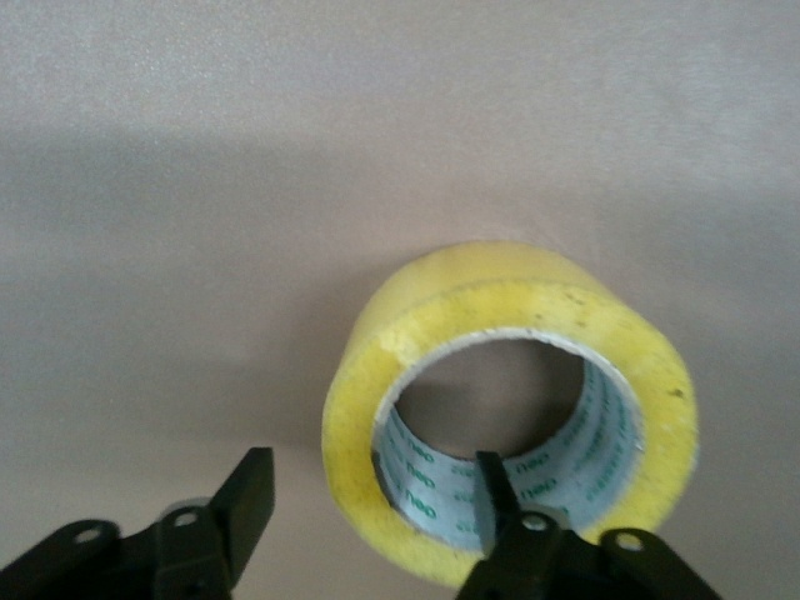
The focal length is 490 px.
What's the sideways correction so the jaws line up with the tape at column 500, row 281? right by 0.035 metres
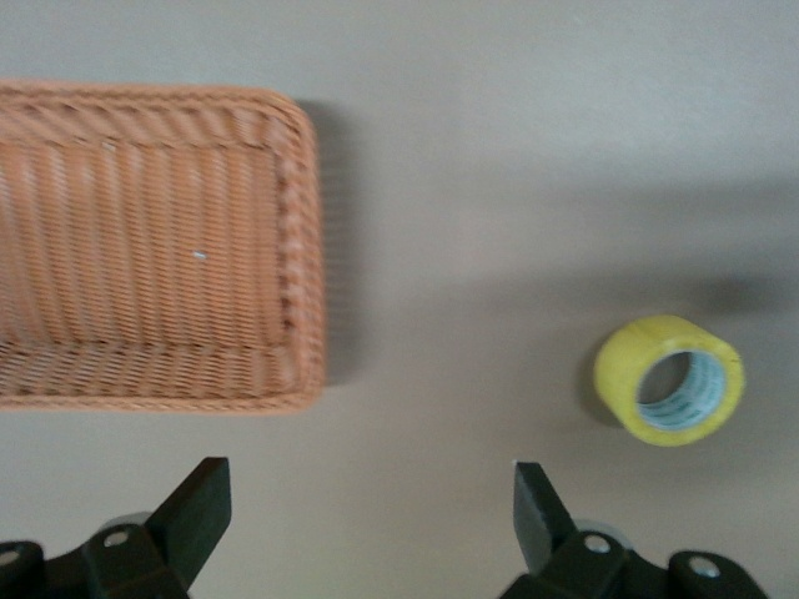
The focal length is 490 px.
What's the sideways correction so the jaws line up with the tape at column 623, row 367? right by 0.199 metres
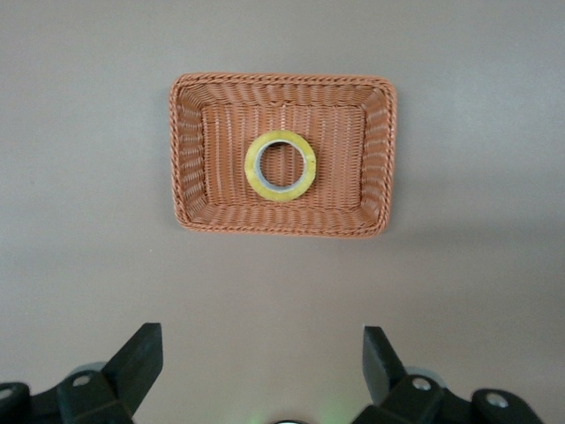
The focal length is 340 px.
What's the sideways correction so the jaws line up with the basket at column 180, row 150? left by 0.157 metres
